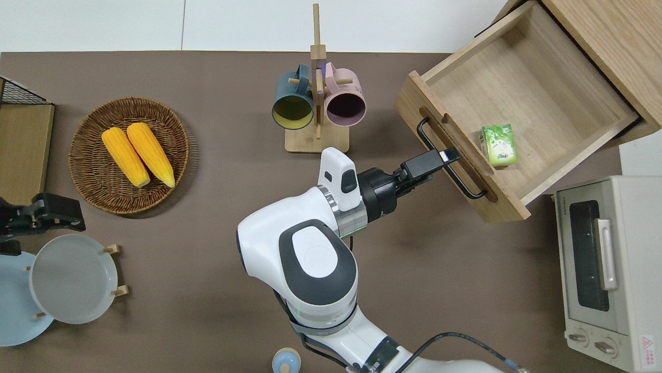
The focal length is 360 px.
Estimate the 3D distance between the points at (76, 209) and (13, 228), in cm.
6.6
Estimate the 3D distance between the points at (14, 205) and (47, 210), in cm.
3.3
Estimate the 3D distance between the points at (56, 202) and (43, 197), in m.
0.016
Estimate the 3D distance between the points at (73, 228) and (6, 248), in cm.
8.9
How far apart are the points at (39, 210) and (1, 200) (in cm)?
3.6
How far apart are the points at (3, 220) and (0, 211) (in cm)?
1.1
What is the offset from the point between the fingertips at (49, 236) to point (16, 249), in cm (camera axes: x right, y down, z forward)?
-3.8, 1.7, -1.1
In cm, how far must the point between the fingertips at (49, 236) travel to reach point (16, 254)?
4.4
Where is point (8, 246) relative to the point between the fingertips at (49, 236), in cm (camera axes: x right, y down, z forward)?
-3.9, 1.1, -2.3
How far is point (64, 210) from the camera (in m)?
0.452
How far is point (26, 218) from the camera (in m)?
0.428
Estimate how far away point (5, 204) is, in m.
0.409
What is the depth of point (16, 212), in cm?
42.0
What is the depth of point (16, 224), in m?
0.426
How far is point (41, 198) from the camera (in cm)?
42.9
